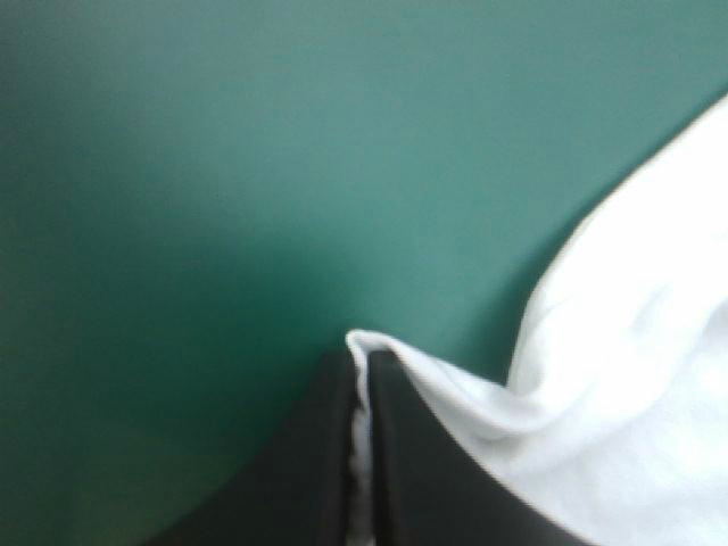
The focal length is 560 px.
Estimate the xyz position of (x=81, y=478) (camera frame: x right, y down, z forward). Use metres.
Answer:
(-0.053, 0.045, 0.109)

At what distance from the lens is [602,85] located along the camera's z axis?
0.12m

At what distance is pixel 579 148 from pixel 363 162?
0.153 ft

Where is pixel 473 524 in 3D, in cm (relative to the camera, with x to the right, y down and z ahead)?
(1.2, 3.0, 6.2)

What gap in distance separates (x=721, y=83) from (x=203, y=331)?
0.402ft

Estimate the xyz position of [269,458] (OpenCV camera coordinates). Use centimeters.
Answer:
(-1.2, 2.9, 7.7)

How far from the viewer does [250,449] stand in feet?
0.37

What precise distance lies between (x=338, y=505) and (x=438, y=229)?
0.06 metres

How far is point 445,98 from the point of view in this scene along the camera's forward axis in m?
0.12

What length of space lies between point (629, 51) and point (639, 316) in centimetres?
5.7

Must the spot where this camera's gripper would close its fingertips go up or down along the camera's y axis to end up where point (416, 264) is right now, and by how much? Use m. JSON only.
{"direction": "up", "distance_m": 0.027}

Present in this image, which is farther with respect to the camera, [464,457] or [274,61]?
[274,61]

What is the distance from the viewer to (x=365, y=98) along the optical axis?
11.5cm

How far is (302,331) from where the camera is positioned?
0.11 meters

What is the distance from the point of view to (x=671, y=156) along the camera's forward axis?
122 millimetres

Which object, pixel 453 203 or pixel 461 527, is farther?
pixel 453 203

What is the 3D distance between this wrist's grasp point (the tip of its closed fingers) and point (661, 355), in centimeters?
6.3

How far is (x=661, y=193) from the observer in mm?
122

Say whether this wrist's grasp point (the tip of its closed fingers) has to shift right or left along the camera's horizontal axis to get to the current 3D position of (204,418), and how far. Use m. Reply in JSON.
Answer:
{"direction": "left", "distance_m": 0.032}

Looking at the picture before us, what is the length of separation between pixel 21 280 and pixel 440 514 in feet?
0.29

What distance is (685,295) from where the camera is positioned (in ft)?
0.40

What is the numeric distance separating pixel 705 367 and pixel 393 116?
0.09m

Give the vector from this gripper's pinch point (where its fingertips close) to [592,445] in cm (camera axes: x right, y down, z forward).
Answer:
(4.8, 1.1, 0.0)

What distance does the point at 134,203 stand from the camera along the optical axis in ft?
0.36

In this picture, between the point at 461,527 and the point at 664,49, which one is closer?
the point at 461,527
